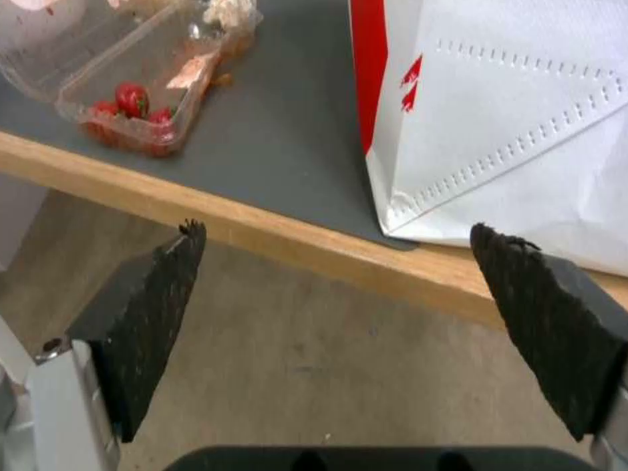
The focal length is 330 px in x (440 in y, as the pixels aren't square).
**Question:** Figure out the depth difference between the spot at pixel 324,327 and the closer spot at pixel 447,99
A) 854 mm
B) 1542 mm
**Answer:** A

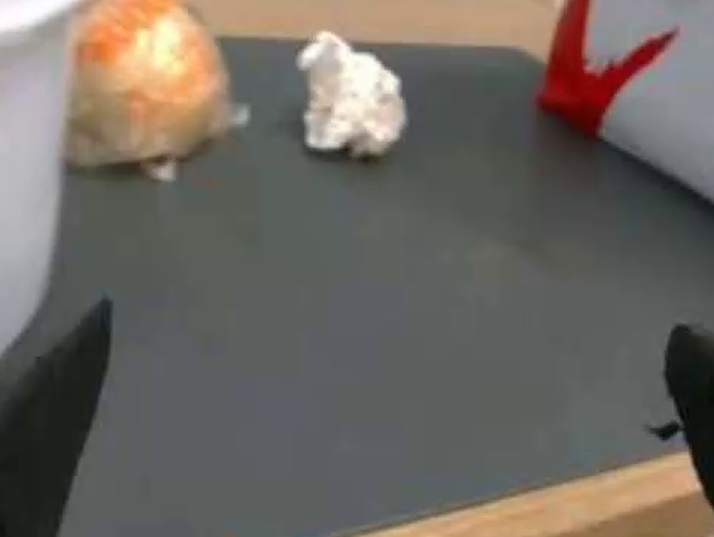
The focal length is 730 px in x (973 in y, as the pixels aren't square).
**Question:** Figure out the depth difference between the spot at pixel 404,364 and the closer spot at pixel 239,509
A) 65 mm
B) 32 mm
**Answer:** A

